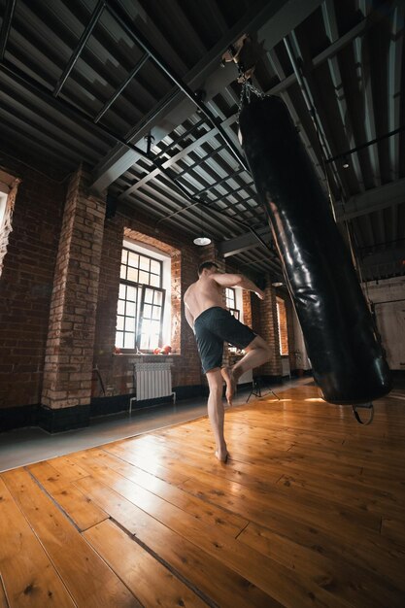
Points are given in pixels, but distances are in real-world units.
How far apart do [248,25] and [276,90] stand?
0.75 metres

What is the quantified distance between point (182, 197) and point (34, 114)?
2.34m

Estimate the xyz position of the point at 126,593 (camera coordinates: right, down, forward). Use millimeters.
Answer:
(-255, 976, 815)

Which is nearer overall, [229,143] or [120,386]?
[229,143]

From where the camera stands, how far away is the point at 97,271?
3.52 m

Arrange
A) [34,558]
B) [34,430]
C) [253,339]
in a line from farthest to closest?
[34,430]
[253,339]
[34,558]

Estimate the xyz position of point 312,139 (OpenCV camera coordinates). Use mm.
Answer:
(1543, -2315, 3404)

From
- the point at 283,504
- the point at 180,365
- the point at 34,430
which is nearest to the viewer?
the point at 283,504

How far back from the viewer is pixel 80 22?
7.23 ft

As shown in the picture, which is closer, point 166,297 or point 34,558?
point 34,558

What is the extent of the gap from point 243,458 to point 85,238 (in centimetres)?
334

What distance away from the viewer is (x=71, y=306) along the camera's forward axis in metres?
3.19

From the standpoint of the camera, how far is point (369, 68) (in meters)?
2.59

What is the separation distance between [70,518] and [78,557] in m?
0.33

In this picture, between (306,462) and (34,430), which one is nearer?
(306,462)

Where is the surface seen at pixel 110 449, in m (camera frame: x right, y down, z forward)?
(-0.86, 1.35, 2.25)

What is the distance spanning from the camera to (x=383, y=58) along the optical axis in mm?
2549

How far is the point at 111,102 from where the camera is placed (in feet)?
8.83

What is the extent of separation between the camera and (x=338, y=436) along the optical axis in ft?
7.92

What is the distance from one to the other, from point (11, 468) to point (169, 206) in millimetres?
4447

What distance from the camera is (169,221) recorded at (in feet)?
17.4

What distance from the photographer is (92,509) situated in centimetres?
131

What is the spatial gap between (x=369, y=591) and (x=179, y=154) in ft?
13.8
